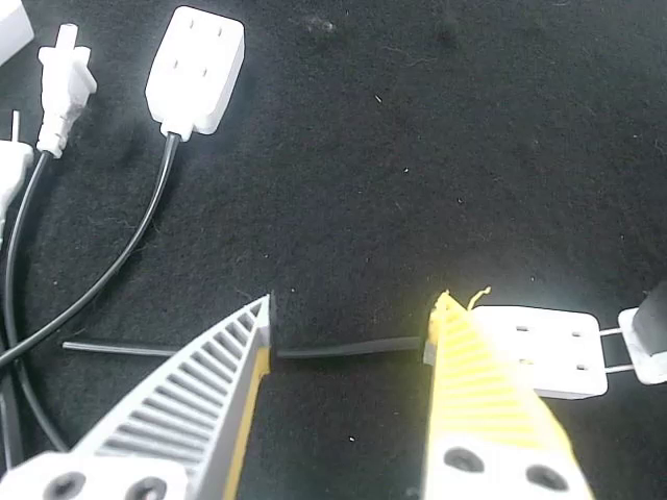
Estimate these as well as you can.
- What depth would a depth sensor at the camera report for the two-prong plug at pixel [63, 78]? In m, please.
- Estimated at 0.180m.
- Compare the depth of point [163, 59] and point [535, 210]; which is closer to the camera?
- Closer: point [163, 59]
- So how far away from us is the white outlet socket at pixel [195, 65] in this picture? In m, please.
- Its depth is about 0.197m.
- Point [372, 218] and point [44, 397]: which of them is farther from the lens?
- Point [372, 218] is deeper.
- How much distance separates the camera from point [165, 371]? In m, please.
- Depth: 0.096m.
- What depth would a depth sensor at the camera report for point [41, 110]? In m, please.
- The depth is 0.192m.
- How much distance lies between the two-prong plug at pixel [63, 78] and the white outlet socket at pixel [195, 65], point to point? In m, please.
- That's roughly 0.050m.
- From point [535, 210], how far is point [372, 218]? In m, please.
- Straight line: 0.082m.
